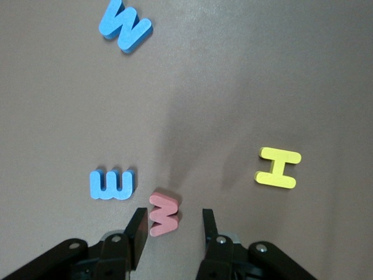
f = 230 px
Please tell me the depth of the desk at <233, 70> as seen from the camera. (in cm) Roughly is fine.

18 centimeters

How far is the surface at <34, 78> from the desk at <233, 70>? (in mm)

170 millimeters

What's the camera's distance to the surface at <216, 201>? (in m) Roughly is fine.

0.19 meters

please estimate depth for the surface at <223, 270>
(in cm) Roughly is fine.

9 centimeters

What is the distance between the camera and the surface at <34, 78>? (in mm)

193 millimeters

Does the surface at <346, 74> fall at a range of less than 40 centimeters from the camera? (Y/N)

Y

